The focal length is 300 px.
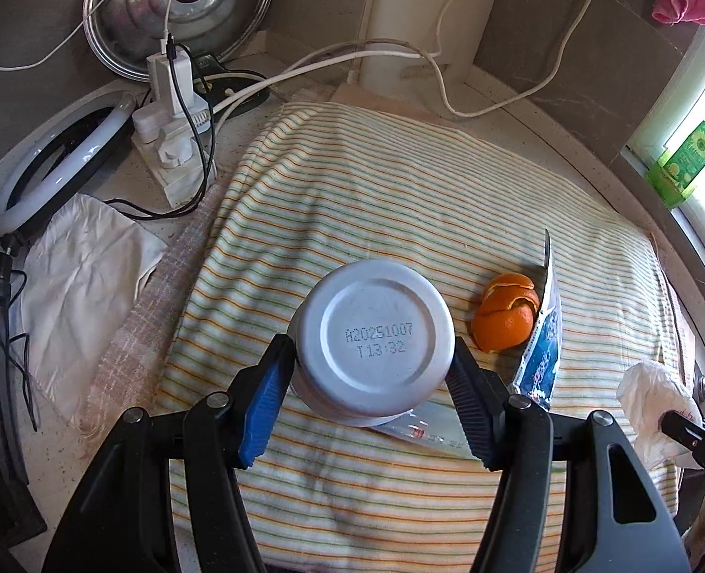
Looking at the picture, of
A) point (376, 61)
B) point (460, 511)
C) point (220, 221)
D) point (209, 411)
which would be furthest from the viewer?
point (376, 61)

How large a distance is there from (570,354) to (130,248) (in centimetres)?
40.4

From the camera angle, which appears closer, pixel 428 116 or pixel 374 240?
pixel 374 240

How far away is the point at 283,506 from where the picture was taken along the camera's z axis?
141mm

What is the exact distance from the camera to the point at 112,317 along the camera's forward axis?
17.7cm

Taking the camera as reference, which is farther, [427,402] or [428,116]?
[428,116]

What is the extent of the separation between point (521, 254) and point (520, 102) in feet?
1.22

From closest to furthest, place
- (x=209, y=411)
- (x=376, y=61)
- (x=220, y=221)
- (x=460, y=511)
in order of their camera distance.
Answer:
(x=209, y=411) → (x=460, y=511) → (x=220, y=221) → (x=376, y=61)

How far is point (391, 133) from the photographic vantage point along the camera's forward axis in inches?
12.09

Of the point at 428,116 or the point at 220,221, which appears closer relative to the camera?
the point at 220,221

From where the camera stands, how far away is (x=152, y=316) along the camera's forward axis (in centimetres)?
18.4

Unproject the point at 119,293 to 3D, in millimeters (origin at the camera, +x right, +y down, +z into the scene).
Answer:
(-184, 9, 188)

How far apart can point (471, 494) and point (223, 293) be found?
0.22 metres

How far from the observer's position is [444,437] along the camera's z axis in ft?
0.57

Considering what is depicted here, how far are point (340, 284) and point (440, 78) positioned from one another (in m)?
0.33

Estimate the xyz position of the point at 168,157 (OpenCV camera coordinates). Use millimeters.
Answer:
(-167, -112, 218)

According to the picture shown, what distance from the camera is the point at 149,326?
0.18 metres

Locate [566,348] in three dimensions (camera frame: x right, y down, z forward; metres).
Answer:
(0.197, 0.061, 0.228)

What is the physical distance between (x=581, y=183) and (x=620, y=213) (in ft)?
0.33

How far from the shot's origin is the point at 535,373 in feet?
0.58

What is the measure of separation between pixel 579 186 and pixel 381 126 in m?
0.38

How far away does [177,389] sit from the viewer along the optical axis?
0.16m

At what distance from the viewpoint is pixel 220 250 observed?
210 mm
